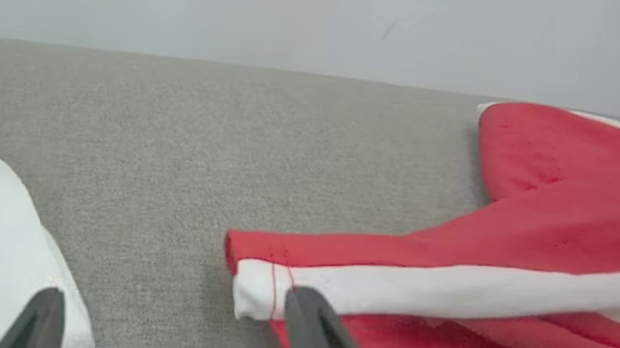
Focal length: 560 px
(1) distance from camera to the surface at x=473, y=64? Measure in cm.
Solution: 69.2 centimeters.
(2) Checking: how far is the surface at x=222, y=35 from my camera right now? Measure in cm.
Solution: 59.2 centimeters.
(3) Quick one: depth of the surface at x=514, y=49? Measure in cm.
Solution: 69.8 centimeters.
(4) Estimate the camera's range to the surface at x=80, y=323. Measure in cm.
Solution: 15.4 centimeters.
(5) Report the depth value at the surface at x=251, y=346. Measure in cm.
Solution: 17.7 centimeters.
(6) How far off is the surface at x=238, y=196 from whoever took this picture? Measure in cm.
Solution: 24.4 centimeters.
